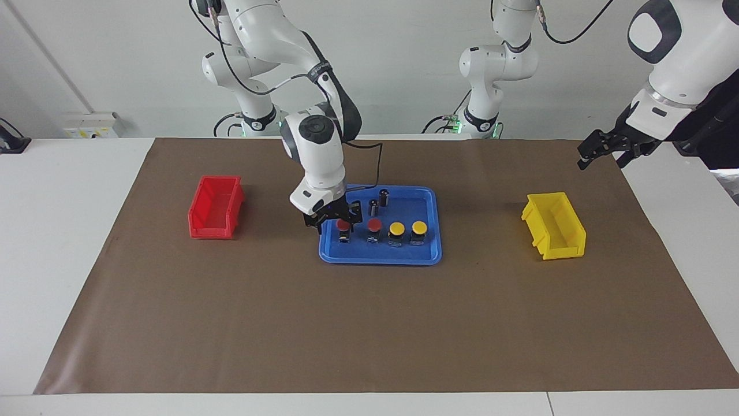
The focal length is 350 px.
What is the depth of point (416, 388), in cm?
78.7
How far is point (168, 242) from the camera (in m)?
0.990
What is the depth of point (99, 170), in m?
1.137
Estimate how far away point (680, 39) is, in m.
0.540
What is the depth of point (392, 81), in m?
1.780
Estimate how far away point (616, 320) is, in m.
0.887
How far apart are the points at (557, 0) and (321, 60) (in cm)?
128.3
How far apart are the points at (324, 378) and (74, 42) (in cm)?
178.9
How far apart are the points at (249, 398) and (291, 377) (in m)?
0.095
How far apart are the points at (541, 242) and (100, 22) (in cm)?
189.6
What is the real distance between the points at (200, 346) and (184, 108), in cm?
144.0
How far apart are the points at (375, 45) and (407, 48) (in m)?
0.149
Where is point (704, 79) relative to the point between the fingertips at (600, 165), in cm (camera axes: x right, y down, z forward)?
-0.3, -9.9, -24.4
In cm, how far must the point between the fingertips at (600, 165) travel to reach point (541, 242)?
28.0
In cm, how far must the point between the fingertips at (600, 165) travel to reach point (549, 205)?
29.4
